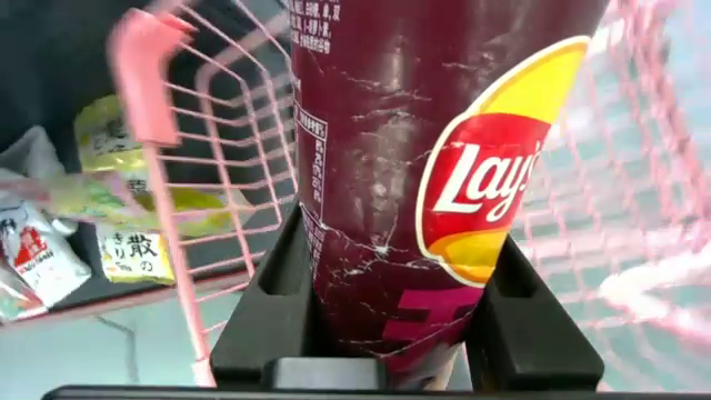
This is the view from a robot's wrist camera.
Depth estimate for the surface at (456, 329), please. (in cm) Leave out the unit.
8.2
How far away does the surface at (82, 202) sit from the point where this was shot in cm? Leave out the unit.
33.4
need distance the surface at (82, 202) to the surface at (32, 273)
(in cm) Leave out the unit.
39.3
